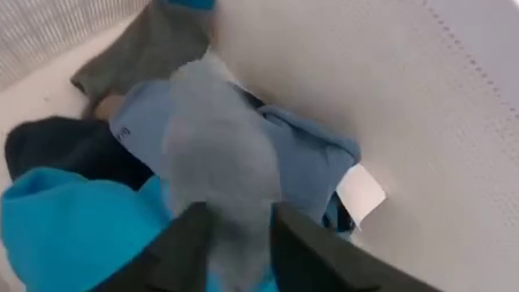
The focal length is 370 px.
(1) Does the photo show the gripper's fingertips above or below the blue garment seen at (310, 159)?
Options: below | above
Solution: below
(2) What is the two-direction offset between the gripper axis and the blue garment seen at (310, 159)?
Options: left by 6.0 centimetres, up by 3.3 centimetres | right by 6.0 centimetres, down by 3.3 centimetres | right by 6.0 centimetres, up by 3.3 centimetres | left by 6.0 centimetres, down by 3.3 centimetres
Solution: right by 6.0 centimetres, down by 3.3 centimetres
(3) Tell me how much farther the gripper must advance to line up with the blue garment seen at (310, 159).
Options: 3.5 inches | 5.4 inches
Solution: 5.4 inches
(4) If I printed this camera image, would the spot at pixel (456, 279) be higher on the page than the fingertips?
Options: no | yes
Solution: no
